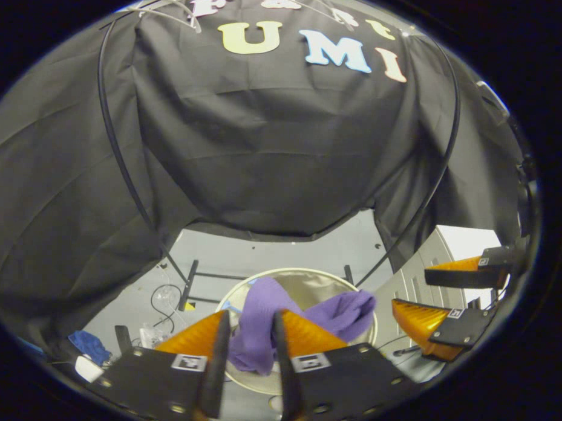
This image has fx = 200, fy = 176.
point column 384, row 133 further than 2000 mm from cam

no

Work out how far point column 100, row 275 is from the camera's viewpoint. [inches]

~28.0 in

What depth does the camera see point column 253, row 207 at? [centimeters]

~110.1 cm

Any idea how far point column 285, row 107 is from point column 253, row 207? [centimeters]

~64.4 cm

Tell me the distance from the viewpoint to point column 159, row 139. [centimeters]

~81.8 cm

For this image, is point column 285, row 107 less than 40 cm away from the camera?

no

